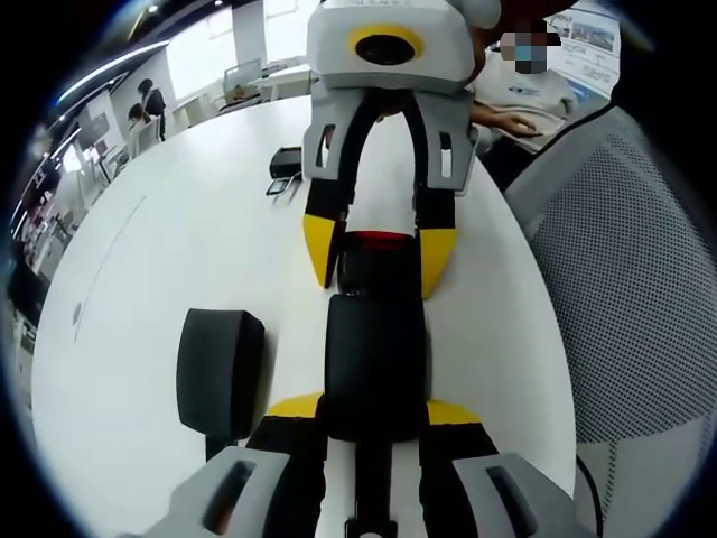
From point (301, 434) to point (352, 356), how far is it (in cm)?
4.7

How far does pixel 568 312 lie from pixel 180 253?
1.255ft

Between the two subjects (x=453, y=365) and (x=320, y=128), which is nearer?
(x=320, y=128)

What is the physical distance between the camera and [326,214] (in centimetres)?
13.8

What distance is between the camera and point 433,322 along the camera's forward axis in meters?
0.15

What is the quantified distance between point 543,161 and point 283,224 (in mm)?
276

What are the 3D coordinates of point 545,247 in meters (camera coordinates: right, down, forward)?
(0.179, -0.041, 0.191)

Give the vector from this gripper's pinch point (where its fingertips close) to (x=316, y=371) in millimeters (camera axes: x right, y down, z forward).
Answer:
(-36, -7, 20)

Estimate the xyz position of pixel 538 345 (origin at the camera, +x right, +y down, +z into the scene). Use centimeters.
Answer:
(12.8, 4.5, 14.3)

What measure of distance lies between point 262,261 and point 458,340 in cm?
16.0

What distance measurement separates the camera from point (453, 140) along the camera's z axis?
0.11m

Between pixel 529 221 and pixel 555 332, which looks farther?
pixel 529 221

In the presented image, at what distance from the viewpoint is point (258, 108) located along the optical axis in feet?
1.54

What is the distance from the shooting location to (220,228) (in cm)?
20.2

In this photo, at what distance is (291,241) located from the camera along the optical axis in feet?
0.62

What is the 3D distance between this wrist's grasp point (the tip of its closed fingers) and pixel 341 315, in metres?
0.05

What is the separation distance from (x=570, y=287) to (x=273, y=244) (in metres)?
0.27

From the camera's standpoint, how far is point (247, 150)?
0.977 feet

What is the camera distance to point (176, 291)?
6.40 inches

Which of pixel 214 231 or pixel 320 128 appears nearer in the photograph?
pixel 320 128

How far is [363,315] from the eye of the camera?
12.2cm

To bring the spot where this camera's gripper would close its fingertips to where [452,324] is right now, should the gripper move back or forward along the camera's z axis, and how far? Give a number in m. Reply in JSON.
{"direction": "forward", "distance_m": 0.038}

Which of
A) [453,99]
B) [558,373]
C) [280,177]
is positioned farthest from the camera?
[280,177]

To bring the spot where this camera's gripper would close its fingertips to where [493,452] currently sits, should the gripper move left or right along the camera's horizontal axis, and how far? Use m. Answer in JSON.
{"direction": "right", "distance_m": 0.039}

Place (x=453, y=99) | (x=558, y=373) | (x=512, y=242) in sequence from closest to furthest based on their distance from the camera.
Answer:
(x=453, y=99) → (x=558, y=373) → (x=512, y=242)

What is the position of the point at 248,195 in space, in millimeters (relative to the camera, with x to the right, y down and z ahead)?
(-137, -103, 229)

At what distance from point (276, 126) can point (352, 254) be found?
0.39m
